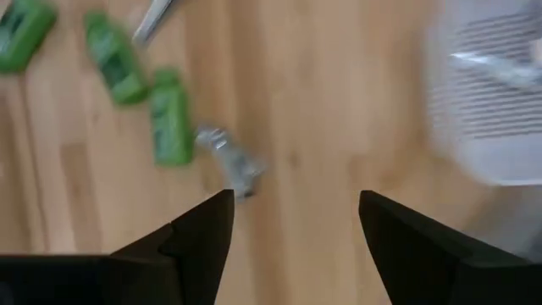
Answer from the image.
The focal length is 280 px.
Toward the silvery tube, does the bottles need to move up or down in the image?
up
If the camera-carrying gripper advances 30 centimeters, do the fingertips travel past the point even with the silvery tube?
yes
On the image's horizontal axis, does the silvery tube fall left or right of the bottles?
right
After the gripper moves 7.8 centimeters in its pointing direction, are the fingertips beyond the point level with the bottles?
no
